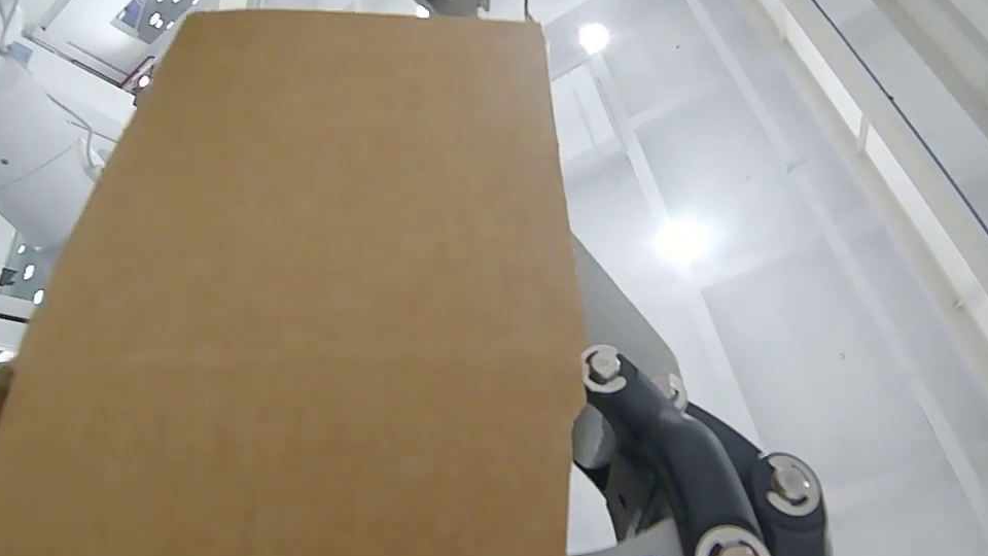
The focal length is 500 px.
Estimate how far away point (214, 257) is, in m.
0.068
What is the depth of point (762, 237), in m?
4.800
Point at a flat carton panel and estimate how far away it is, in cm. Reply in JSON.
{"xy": [320, 351], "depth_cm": 6.2}
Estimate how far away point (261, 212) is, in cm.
7.3
